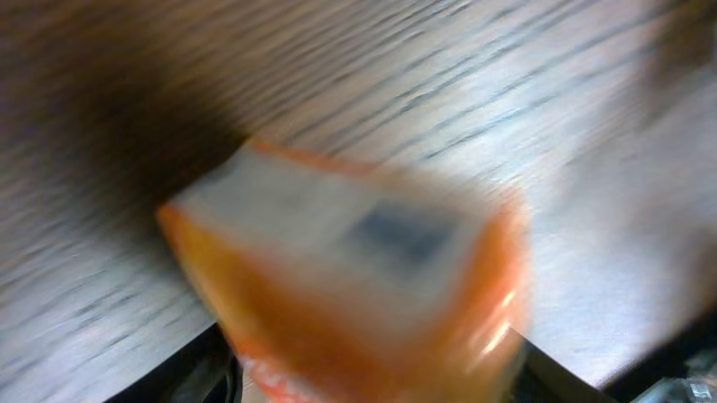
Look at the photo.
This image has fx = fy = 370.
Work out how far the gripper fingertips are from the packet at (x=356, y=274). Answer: 2.5 cm
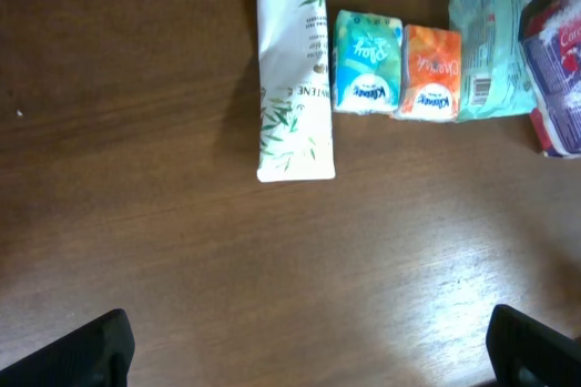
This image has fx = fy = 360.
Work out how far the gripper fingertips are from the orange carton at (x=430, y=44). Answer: 27.4 cm
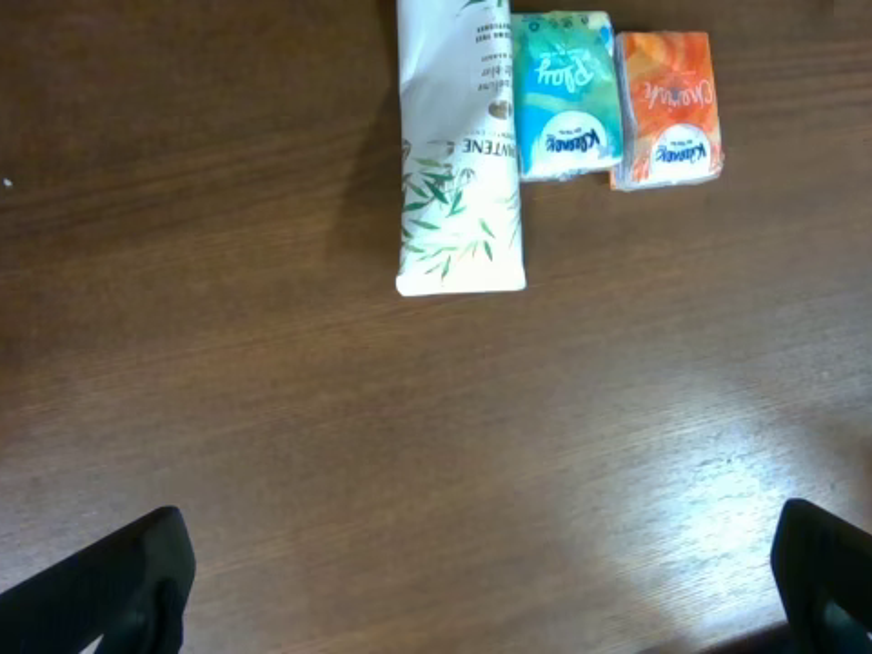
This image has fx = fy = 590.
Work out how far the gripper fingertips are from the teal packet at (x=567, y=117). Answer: 23.1 cm
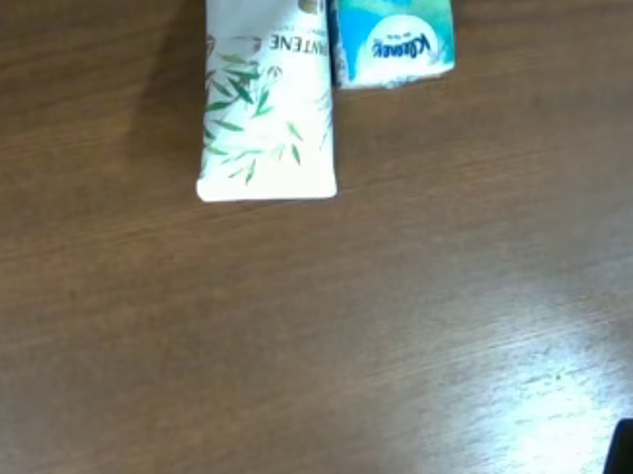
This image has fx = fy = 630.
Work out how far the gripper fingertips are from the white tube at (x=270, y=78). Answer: 19.5 cm
